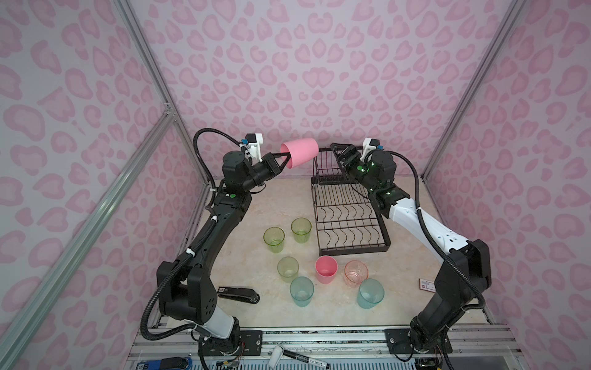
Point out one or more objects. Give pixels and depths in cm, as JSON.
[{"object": "yellow-green cup", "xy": [287, 269], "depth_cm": 89.8}, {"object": "orange translucent cup", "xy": [355, 271], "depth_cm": 89.6}]
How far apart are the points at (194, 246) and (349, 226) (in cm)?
67.6
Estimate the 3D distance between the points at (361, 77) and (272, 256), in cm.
78.8
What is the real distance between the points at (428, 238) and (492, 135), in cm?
63.7
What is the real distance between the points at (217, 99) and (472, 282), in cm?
101.7
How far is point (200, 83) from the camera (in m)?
0.891
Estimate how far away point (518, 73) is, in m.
0.735
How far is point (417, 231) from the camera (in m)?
0.545
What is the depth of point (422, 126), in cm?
104.0
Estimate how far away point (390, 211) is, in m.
0.605
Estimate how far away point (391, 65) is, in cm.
85.8
